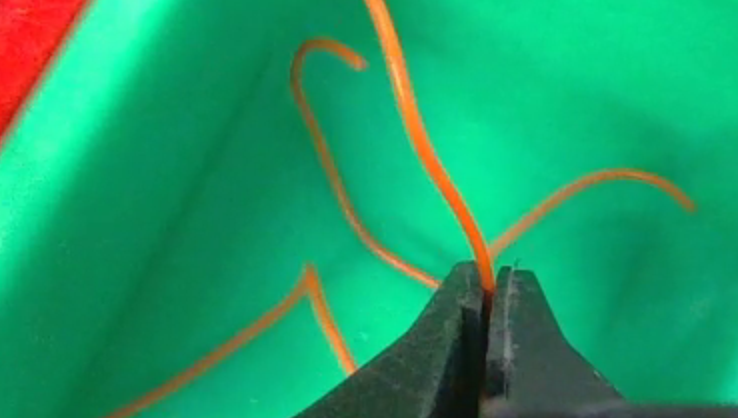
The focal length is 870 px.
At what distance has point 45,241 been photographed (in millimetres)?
133

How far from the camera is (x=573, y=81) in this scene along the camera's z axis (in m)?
0.20

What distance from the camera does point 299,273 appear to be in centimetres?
20.6

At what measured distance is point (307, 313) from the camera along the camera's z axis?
20.5 cm

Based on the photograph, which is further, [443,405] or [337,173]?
[337,173]

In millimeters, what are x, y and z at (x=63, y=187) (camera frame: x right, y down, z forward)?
(-42, -3, 130)

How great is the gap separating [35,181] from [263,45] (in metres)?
0.08

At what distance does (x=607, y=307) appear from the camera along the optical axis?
20.4 cm

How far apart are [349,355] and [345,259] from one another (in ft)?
0.07

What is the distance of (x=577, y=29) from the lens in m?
0.18

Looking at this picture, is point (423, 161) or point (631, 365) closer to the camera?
point (631, 365)

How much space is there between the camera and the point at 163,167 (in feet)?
0.56

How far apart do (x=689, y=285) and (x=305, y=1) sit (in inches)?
4.28

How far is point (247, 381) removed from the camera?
0.667 ft

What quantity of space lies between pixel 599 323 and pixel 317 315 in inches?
2.61

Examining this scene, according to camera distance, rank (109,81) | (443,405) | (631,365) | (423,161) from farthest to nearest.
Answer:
(423,161), (631,365), (109,81), (443,405)

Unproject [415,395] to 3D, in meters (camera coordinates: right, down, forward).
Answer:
(0.005, 0.019, 0.088)

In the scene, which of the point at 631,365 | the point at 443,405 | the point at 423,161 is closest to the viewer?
the point at 443,405

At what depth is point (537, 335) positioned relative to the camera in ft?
0.35

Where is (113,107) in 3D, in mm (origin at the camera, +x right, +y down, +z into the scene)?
(-35, -15, 131)

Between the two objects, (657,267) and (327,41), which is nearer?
(657,267)

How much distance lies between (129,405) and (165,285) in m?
0.03

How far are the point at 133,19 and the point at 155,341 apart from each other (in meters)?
0.09
